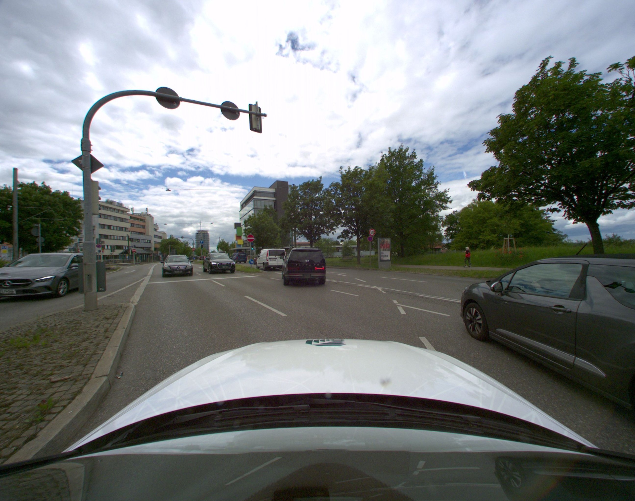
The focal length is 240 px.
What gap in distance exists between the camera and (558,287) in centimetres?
292

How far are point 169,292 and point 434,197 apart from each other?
27312 mm

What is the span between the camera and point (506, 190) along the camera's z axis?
1203cm

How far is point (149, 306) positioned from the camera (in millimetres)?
6698

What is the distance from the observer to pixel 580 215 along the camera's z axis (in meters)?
10.7

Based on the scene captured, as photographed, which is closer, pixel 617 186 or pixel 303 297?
pixel 303 297

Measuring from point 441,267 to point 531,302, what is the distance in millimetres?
18023

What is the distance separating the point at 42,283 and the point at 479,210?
193 ft

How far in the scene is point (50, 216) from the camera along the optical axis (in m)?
28.2

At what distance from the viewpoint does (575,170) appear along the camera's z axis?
28.4ft

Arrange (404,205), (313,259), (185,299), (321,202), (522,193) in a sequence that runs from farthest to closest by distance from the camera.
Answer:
(321,202)
(404,205)
(522,193)
(313,259)
(185,299)

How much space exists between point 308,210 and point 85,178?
67.1 ft

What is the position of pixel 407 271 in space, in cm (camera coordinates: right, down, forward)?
(604, 157, 1671)

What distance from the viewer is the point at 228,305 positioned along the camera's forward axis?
676 centimetres

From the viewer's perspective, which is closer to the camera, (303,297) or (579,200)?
(303,297)

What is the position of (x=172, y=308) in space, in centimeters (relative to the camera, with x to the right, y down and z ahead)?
(-404, 159, 643)

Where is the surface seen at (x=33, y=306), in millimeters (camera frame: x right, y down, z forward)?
(-8413, 1658, 6940)

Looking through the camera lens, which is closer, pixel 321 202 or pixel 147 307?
pixel 147 307

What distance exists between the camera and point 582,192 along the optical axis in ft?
38.1

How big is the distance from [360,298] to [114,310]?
6446 mm

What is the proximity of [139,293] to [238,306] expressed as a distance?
511 centimetres

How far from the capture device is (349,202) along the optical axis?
66.1 feet

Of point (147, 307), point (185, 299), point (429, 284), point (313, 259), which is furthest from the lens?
point (429, 284)
